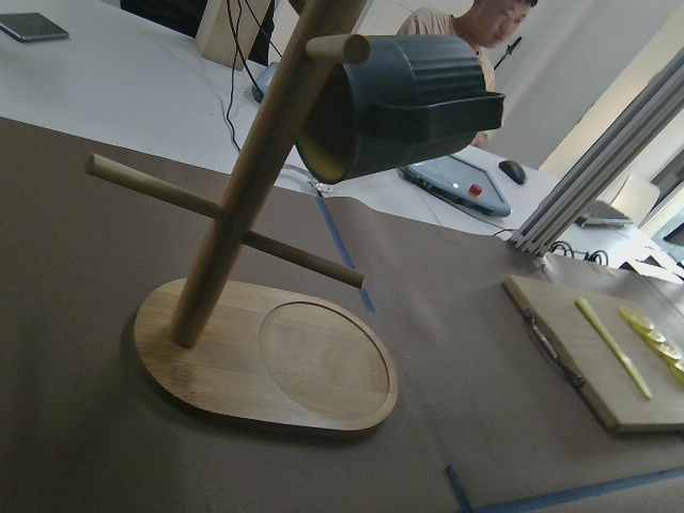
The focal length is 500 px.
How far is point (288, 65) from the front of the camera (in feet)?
0.79

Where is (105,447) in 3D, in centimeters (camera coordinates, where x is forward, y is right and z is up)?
(28.9, -13.8, -11.0)

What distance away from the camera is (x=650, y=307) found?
0.92m

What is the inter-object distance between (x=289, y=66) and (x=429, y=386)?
32.7 cm

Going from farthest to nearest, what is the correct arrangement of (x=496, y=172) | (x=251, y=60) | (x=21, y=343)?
1. (x=496, y=172)
2. (x=251, y=60)
3. (x=21, y=343)

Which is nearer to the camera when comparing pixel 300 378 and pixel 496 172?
pixel 300 378

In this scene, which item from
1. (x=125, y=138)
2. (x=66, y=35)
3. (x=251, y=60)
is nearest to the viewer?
(x=125, y=138)

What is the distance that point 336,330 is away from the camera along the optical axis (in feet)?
1.45

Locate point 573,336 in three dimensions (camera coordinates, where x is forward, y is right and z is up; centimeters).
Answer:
(64.7, 30.2, -10.1)

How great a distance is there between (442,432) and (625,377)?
341 millimetres

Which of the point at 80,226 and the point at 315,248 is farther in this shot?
the point at 315,248

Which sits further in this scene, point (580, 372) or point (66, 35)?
point (66, 35)

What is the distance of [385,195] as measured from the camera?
3.233ft

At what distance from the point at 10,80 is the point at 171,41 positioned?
43.2 cm

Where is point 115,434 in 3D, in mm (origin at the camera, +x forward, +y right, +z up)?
(297, -135, -106)

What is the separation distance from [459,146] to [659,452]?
19.25 inches

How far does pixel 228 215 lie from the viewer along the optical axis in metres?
0.28

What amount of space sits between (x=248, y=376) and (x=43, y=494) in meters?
0.14

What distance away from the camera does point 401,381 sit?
1.479ft

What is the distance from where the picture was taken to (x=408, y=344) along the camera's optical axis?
49.6 centimetres

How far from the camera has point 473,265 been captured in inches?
27.50

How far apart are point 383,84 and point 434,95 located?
35mm

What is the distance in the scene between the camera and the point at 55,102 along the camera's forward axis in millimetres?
702
